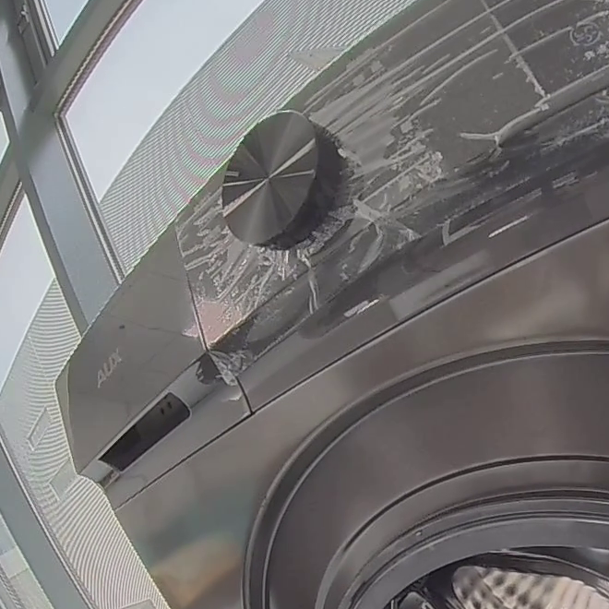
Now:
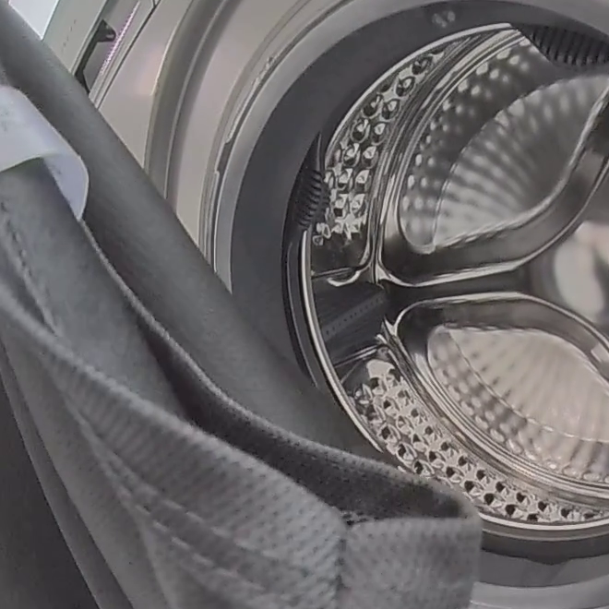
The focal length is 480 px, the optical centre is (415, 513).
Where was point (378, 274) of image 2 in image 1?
hidden
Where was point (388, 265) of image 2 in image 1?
hidden
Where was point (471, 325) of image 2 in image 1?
[501, 571]
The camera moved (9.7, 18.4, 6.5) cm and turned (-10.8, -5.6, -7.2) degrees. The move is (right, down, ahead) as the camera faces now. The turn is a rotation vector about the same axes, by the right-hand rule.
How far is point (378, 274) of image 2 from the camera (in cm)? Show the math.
Match in image 1: hidden, so can't triangulate
Estimated depth ≈ 53.0 cm
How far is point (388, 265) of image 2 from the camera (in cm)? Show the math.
Match in image 1: hidden, so can't triangulate
Estimated depth ≈ 52.2 cm
